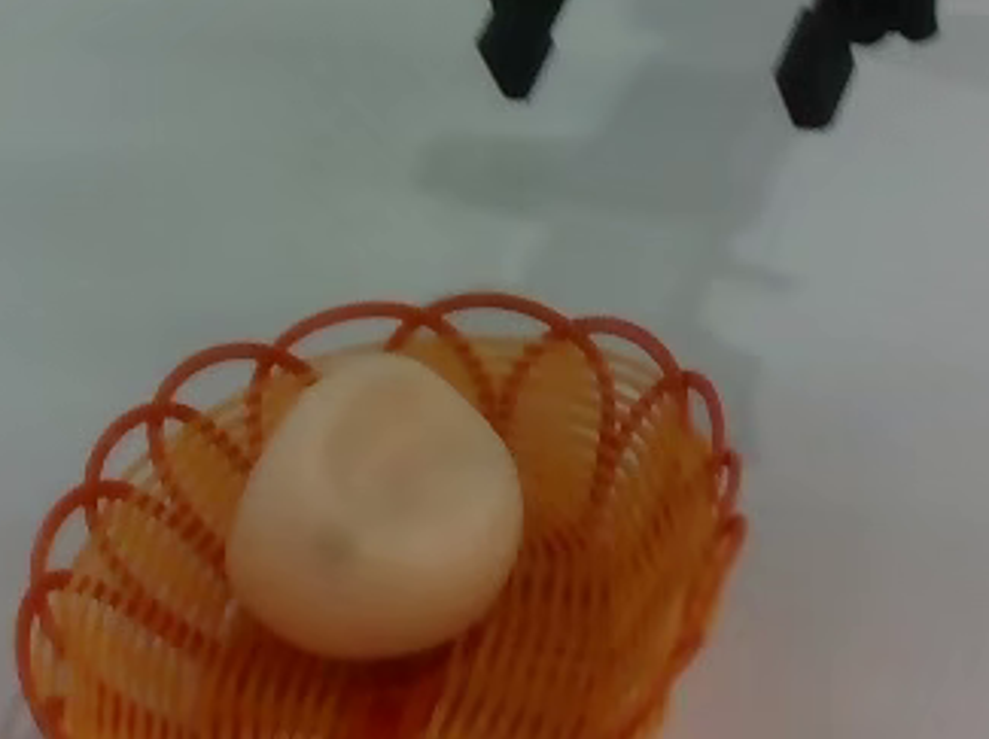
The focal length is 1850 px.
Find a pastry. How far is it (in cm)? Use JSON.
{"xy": [378, 506], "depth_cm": 37.2}
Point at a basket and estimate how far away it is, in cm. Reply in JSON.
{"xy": [181, 694], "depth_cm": 36.4}
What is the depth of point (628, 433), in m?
0.404
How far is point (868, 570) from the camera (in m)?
0.416
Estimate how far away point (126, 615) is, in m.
0.365
